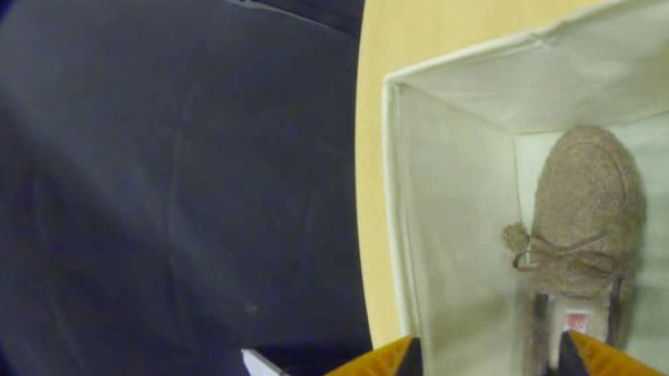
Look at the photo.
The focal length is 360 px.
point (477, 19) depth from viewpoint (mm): 369
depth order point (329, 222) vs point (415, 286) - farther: point (329, 222)
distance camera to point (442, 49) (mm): 409
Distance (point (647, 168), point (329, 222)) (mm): 779
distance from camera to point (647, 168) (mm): 194
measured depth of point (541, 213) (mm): 224
